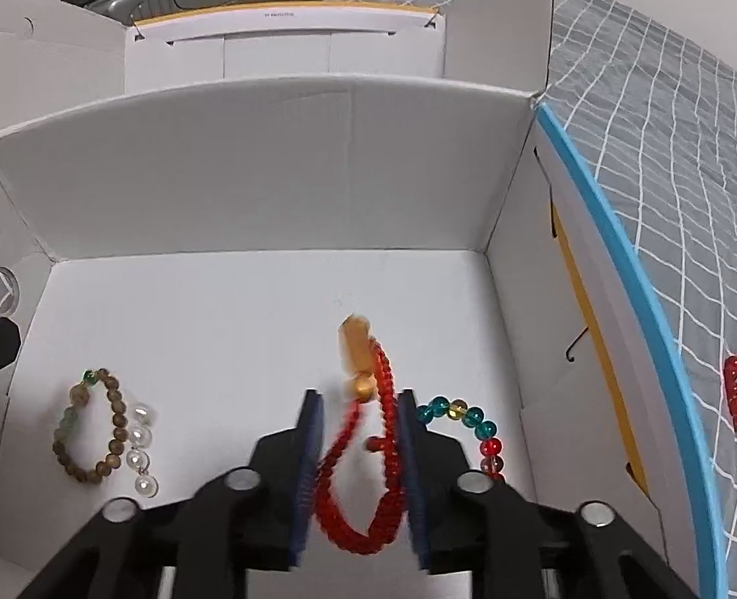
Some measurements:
I need to know: is the spot at (284, 157) over 90 mm from the camera? Yep.
camera to the spot at (214, 267) distance pls
In millimeters, please. Answer in a sentence. Along the camera's viewing axis, the spot at (214, 267) is 251 mm out.
Is the spot at (642, 510) more than 200 mm from where the picture was taken? Nope.
How far from the camera would you say the spot at (513, 519) is, in millimeters? Answer in a sentence. In this image, the depth of the spot at (513, 519) is roughly 64 mm.
Estimate the distance that separates the spot at (106, 357) and the spot at (284, 157). In millimeters, please. Answer in a sentence. The spot at (106, 357) and the spot at (284, 157) are 160 mm apart.
Work out which of the spot at (600, 133) and the spot at (106, 357) is closer to the camera. Answer in a sentence. Of the spot at (600, 133) and the spot at (106, 357), the camera is closer to the spot at (106, 357).
Estimate the camera's range to the spot at (556, 26). In millimeters, please. Answer in a sentence. The camera sees the spot at (556, 26) at a depth of 618 mm.
